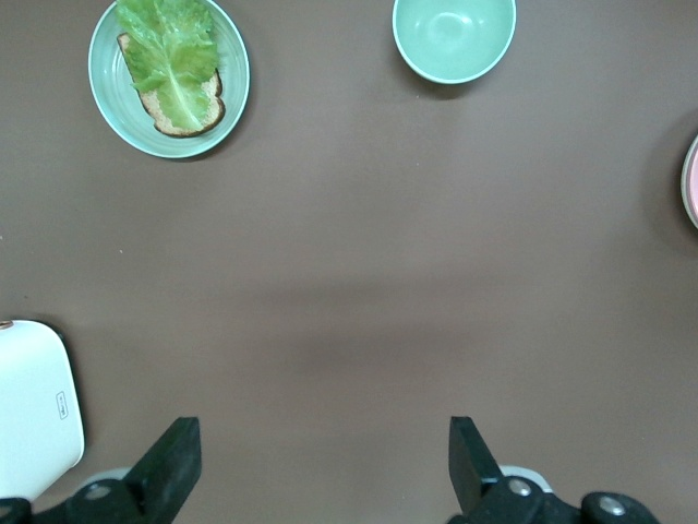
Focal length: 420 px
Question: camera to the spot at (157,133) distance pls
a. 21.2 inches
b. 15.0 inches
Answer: a

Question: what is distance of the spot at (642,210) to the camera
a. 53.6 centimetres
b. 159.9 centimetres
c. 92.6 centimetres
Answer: a

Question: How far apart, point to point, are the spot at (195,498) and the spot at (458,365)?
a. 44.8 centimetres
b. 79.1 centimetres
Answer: a

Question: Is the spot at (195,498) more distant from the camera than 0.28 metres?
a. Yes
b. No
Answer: a

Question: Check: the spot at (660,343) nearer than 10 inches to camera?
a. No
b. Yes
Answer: a

